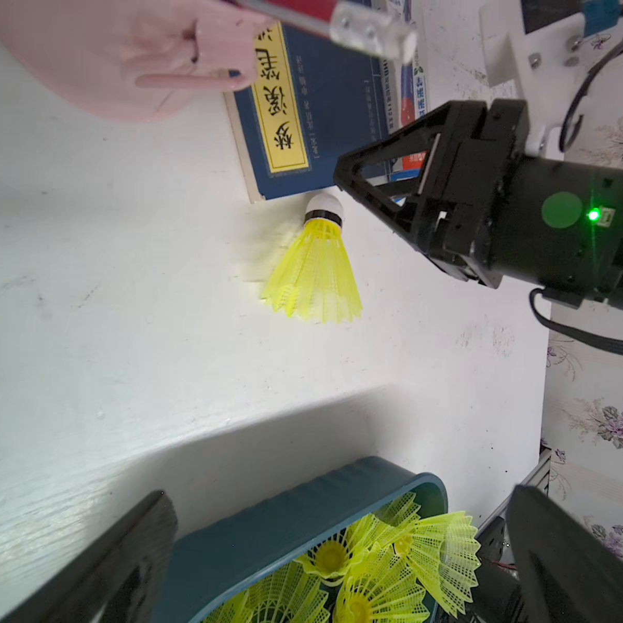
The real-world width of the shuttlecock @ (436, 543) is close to 65 millimeters.
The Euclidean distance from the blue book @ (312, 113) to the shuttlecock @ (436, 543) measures 305 millimeters.
